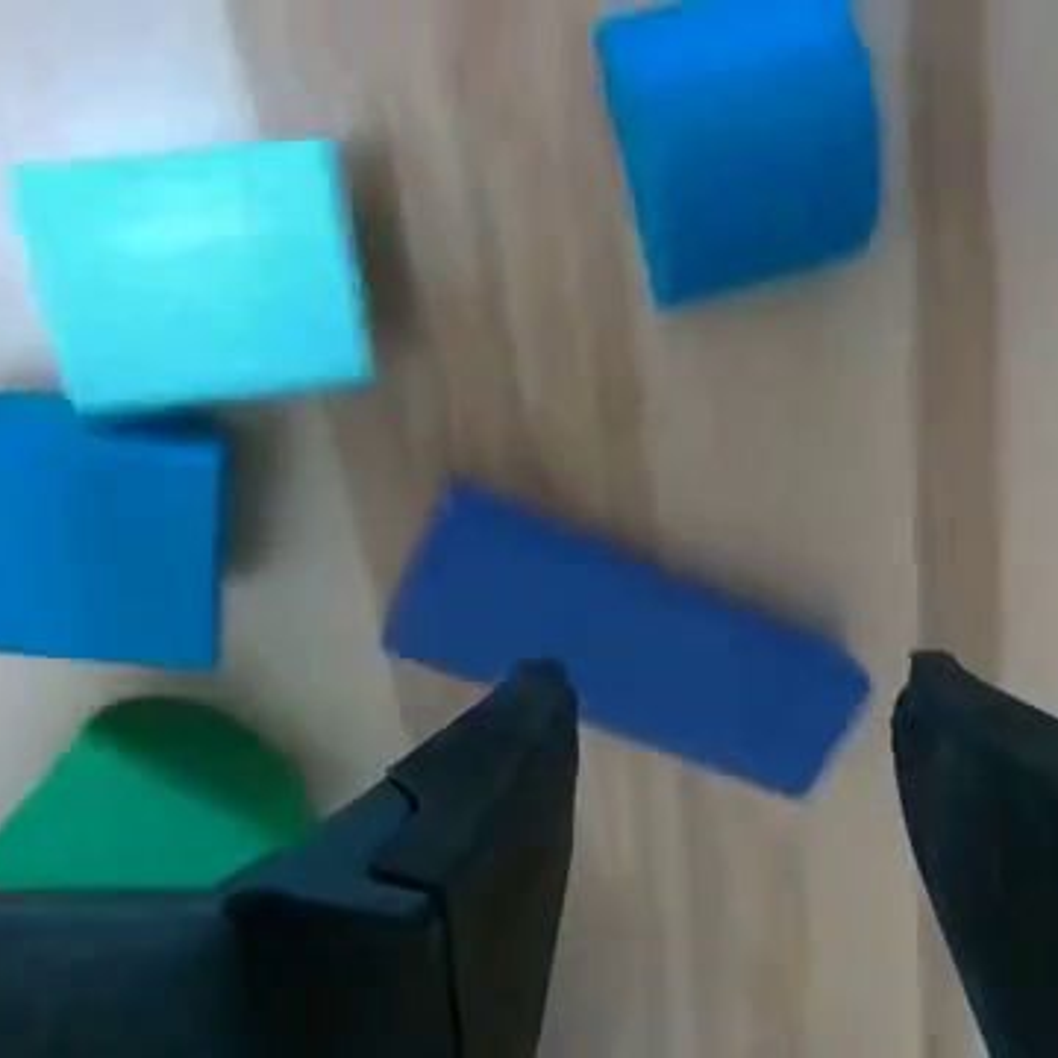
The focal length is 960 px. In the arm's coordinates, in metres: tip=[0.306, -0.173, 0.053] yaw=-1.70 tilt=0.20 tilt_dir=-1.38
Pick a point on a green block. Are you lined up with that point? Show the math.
Green block: pixel (139, 800)
Where the gripper would land: (663, 591)
Offset right in the picture ≈ -0.076 m
Offset up in the picture ≈ -0.022 m
Picture right, in the arm's axes = (cos(yaw), sin(yaw)) = (cos(-1.70), sin(-1.70)) = (-0.129, -0.992)
Picture up, in the arm's axes = (-sin(yaw), cos(yaw)) = (0.992, -0.129)
Move = offset right × picture right + offset up × picture up = -0.076 × (-0.129, -0.992) + (-0.022) × (0.992, -0.129) = (-0.012, 0.078) m
New position = tip + move = (0.306, -0.173) + (-0.012, 0.078) = (0.294, -0.095) m
Length of the move = √((-0.012)² + 0.078²) = 0.079 m
Lined up (within 0.02 m)? 0.079 ≥ 0.02, so no
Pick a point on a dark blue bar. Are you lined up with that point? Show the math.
Dark blue bar: pixel (618, 639)
Where the gripper would land: (663, 591)
Offset right in the picture ≈ -0.007 m
Offset up in the picture ≈ -0.008 m
Picture right, in the arm's axes = (cos(yaw), sin(yaw)) = (cos(-1.70), sin(-1.70)) = (-0.129, -0.992)
Picture up, in the arm's axes = (-sin(yaw), cos(yaw)) = (0.992, -0.129)
Move = offset right × picture right + offset up × picture up = -0.007 × (-0.129, -0.992) + (-0.008) × (0.992, -0.129) = (-0.007, 0.008) m
New position = tip + move = (0.306, -0.173) + (-0.007, 0.008) = (0.299, -0.165) m
Length of the move = √((-0.007)² + 0.008²) = 0.011 m
Lined up (within 0.02 m)? 0.011 < 0.02, so yes
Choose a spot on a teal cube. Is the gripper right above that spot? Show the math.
Teal cube: pixel (189, 271)
Where the gripper would land: (663, 591)
Offset right in the picture ≈ -0.058 m
Offset up in the picture ≈ 0.048 m
Picture right, in the arm's axes = (cos(yaw), sin(yaw)) = (cos(-1.70), sin(-1.70)) = (-0.129, -0.992)
Picture up, in the arm's axes = (-sin(yaw), cos(yaw)) = (0.992, -0.129)
Move = offset right × picture right + offset up × picture up = -0.058 × (-0.129, -0.992) + 0.048 × (0.992, -0.129) = (0.055, 0.051) m
New position = tip + move = (0.306, -0.173) + (0.055, 0.051) = (0.361, -0.122) m
Length of the move = √(0.055² + 0.051²) = 0.075 m
Lined up (within 0.02 m)? 0.075 ≥ 0.02, so no
